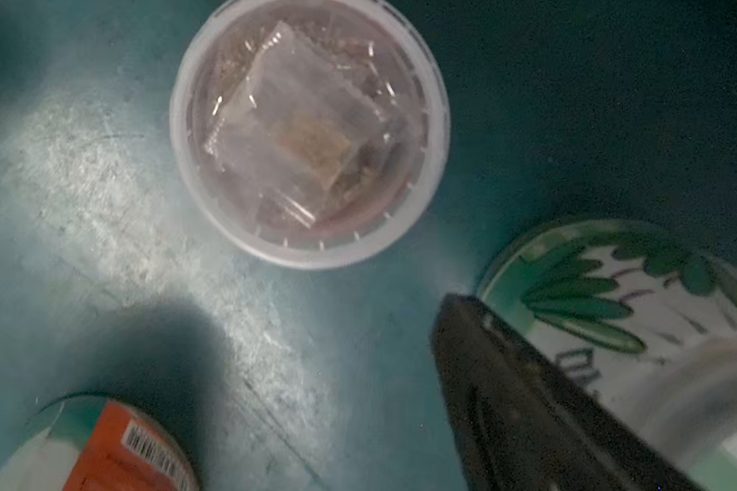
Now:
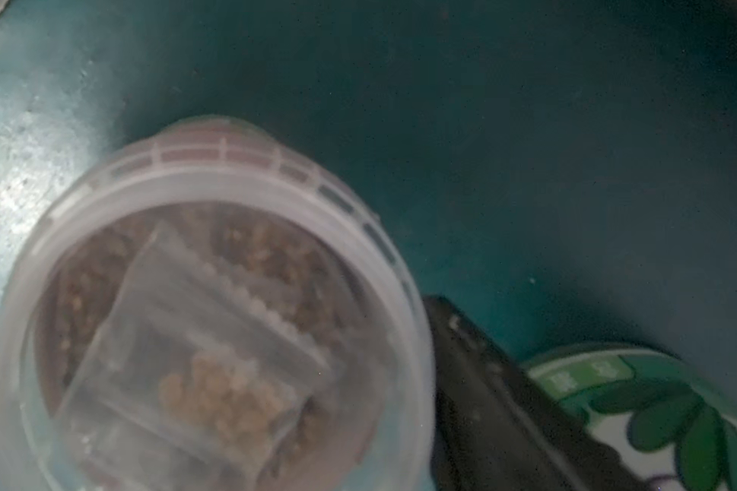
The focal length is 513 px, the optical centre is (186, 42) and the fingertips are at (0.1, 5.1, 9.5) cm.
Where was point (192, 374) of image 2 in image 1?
[293, 120]
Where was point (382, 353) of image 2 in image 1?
[418, 116]
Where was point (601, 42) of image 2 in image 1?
out of view
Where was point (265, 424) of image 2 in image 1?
[338, 154]
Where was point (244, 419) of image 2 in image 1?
[325, 150]
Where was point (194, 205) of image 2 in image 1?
[305, 3]
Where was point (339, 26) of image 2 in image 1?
out of view
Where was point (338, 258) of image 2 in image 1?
[386, 47]
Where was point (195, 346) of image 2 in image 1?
[297, 102]
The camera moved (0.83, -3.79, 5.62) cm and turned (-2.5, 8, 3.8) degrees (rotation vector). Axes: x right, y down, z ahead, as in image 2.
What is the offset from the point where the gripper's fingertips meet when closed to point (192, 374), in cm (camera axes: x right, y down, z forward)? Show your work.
Match in image 1: (293, 120)
Lens distortion: small
Without the rotation = (293, 120) rotated by (2.5, -8, -3.8) degrees = (224, 91)
Shift in y = 91 - 374 = -283 px
Pixels from centre = 91 - 42 = 49 px
Depth = (focal length × move down - pixels from centre × move ahead) / shift = (513 × (-3.79) - 49 × 5.62) / (-283) = (-1944.27 - 275.38) / (-283) = -2219.65 / (-283) = 7.8 cm
Right of the camera ≈ 0.1 cm
Down from the camera ≈ 4.8 cm
From the fingertips = (right, down, depth) - fingertips = (0.1, 4.8, 7.8) - (0.1, 5.1, 9.5) = (0.0, -0.3, -1.7) cm
Would closing now pinch that exact spot? maybe
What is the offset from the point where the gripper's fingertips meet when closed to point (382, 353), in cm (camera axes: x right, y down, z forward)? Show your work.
Match in image 1: (418, 116)
Lens distortion: small
Without the rotation = (418, 116) rotated by (2.5, -8, -3.8) degrees = (339, 78)
Shift in y = 78 - 353 = -275 px
Pixels from centre = 78 - 42 = 36 px
Depth = (focal length × move down - pixels from centre × move ahead) / shift = (513 × (-3.79) - 36 × 5.62) / (-275) = (-1944.27 - 202.32) / (-275) = -2146.59 / (-275) = 7.8 cm
Right of the camera ≈ 3.0 cm
Down from the camera ≈ 4.4 cm
From the fingertips = (right, down, depth) - fingertips = (3.0, 4.4, 7.8) - (0.1, 5.1, 9.5) = (2.9, -0.7, -1.7) cm
Would closing now pinch that exact spot? maybe
